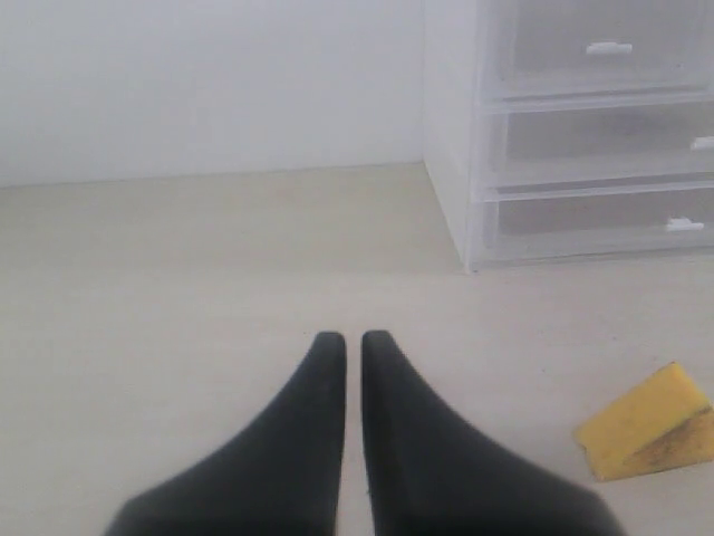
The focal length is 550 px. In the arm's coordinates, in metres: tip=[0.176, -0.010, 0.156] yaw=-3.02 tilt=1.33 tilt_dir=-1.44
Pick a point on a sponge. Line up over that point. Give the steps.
Sponge: at (649, 424)
Going straight down, the gripper lands: below the image
Error right in the image ≈ 0.154 m
Error up in the image ≈ 0.111 m
Image right, in the arm's axes = (cos(yaw), sin(yaw)) = (cos(-3.02), sin(-3.02)) = (-0.993, -0.121)
Image up, in the arm's axes = (-sin(yaw), cos(yaw)) = (0.121, -0.993)
Move = error right × image right + error up × image up = 0.154 × (-0.993, -0.121) + 0.111 × (0.121, -0.993) = (-0.139, -0.129) m
Goal = tip + move = (0.176, -0.010) + (-0.139, -0.129) = (0.037, -0.139) m
Length of the move = √((-0.139)² + (-0.129)²) = 0.190 m
Lined up already (within 0.02 m)? 0.190 ≥ 0.02, so no
